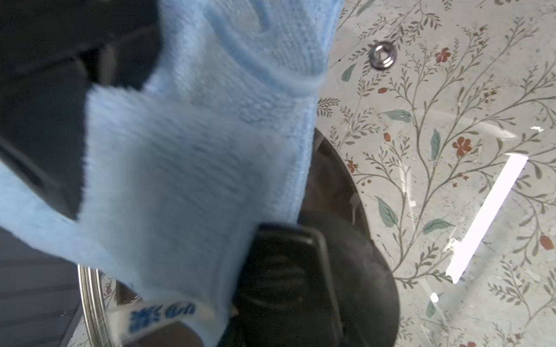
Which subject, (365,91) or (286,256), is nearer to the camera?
(286,256)

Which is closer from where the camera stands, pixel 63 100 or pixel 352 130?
pixel 63 100

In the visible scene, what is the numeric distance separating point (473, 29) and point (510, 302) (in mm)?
233

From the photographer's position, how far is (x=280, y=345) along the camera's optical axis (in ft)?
0.252

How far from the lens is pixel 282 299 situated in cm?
7.4

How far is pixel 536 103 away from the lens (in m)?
0.233

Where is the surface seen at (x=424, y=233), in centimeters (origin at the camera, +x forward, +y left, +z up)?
(26.2, -13.7, -5.2)

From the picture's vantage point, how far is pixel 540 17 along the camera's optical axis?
240 mm

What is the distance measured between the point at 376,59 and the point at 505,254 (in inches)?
8.49

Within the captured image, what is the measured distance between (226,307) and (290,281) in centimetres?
2.1

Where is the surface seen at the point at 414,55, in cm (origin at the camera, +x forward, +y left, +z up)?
(29.4, -14.4, 11.7)

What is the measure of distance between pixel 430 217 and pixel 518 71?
0.144 meters

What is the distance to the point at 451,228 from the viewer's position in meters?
0.251

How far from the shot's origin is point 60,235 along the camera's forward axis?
98mm

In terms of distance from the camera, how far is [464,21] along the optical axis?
10.74 inches

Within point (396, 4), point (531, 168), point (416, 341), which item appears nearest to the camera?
point (531, 168)

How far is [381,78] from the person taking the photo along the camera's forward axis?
12.14 inches

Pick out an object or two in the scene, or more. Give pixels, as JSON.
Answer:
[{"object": "light-blue cloth", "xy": [199, 141]}]
